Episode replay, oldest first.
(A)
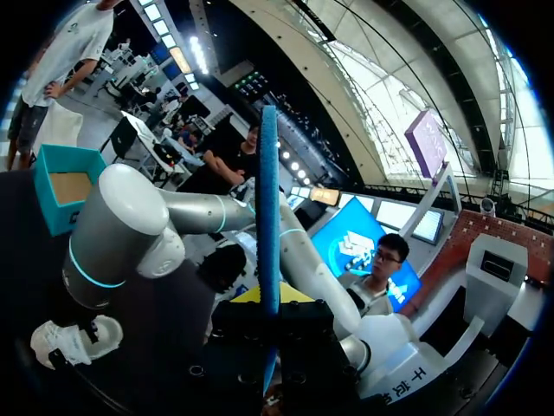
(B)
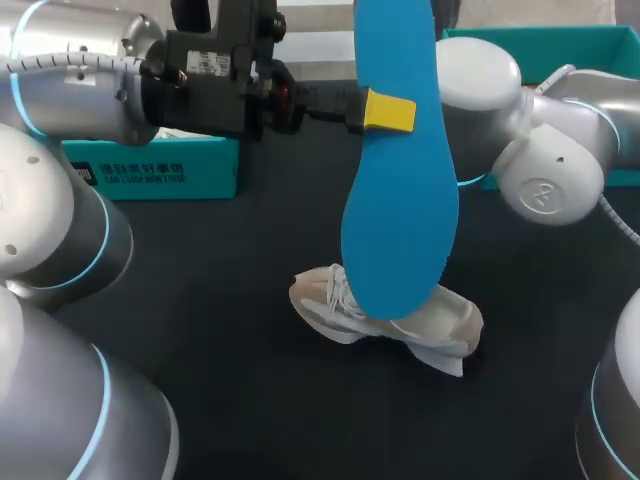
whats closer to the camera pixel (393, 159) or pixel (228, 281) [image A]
Pixel (228, 281)
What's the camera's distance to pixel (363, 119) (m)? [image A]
4.78 m
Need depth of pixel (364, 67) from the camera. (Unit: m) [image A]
3.38 m
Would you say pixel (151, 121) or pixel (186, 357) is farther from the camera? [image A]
Pixel (151, 121)
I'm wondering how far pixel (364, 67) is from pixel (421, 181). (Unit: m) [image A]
3.44 m
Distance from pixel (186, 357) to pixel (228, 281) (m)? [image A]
0.96 m
